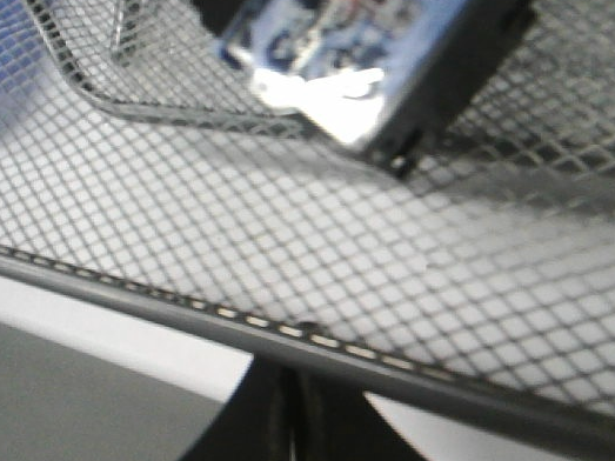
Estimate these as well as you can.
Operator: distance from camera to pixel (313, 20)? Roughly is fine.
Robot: 10cm
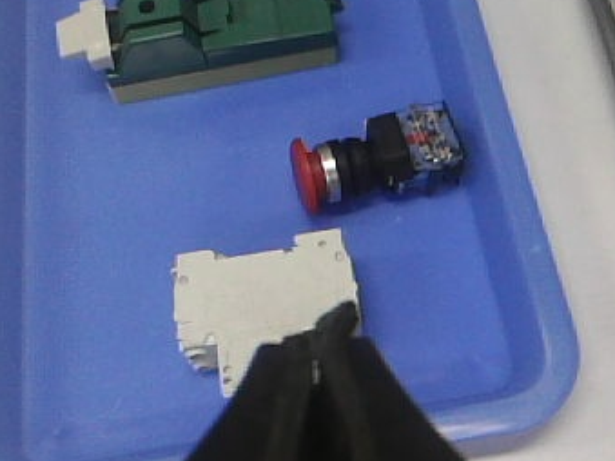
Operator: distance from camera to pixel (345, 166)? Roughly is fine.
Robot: 40cm
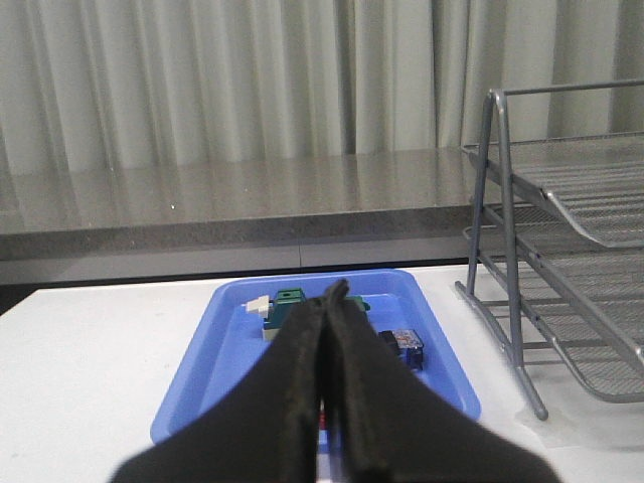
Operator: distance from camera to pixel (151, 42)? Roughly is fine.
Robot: 123cm
